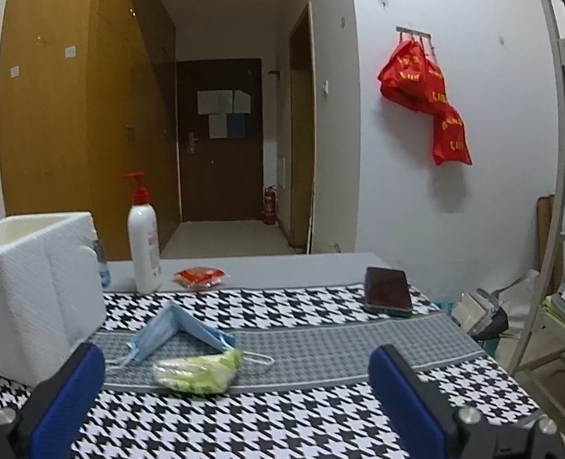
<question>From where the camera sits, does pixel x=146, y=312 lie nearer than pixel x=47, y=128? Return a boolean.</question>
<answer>true</answer>
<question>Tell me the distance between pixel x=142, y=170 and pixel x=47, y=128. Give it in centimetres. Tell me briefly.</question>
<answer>Approximately 104 cm.</answer>
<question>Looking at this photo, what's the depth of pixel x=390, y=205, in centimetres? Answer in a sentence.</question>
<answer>The depth is 150 cm.</answer>
